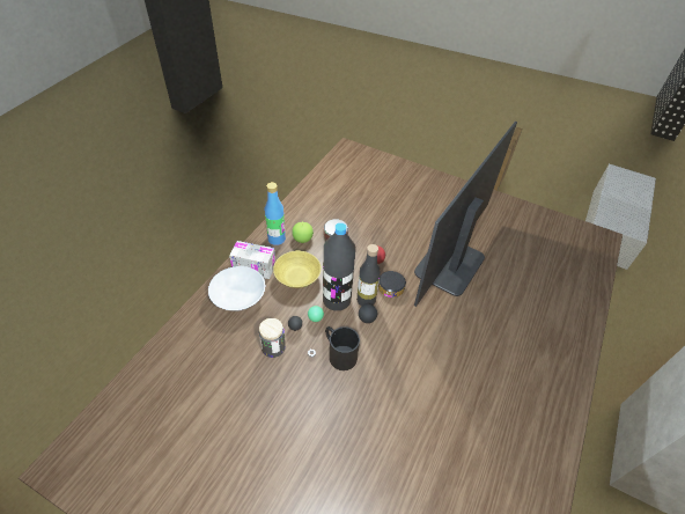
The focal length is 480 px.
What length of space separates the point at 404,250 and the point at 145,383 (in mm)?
883

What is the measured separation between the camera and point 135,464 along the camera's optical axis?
1.114 m

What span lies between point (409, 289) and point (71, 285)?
1.746 m

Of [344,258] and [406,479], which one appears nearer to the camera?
[406,479]

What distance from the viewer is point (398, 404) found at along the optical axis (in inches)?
48.74

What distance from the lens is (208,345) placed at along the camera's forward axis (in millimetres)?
1333

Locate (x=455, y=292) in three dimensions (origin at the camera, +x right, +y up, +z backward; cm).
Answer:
(35.2, -11.0, -148.2)

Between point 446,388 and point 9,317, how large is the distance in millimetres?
2026

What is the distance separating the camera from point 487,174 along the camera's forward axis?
1384 millimetres

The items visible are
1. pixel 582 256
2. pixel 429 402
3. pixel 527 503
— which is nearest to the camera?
pixel 527 503

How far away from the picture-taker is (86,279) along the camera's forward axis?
7.732 feet

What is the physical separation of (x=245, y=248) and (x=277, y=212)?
5.84 inches

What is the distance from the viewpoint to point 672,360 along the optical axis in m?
1.710

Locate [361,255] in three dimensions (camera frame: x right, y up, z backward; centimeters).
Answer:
(6.4, 0.6, -158.4)

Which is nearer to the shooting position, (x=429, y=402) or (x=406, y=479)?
(x=406, y=479)

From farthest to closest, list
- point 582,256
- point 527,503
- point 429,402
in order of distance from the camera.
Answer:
point 582,256 > point 429,402 > point 527,503

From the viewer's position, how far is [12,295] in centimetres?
227.5

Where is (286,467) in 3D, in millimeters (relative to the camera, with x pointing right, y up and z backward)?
(-132, -497, -1123)

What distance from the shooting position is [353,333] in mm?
1282

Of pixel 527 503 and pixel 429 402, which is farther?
pixel 429 402

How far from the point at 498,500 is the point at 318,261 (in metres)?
0.811

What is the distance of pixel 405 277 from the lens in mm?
1528

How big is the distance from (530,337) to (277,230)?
0.845m
